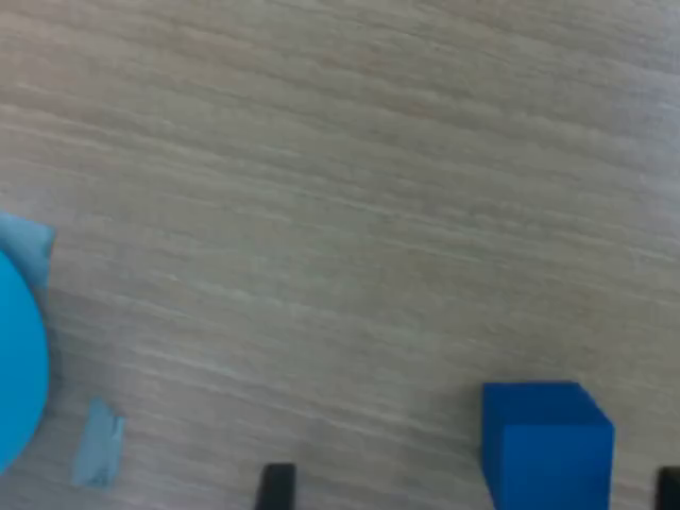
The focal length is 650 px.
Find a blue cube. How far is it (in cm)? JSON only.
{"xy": [546, 432], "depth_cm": 15.0}
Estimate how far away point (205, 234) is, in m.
0.17
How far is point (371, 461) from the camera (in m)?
0.18
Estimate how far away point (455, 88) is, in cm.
15.8
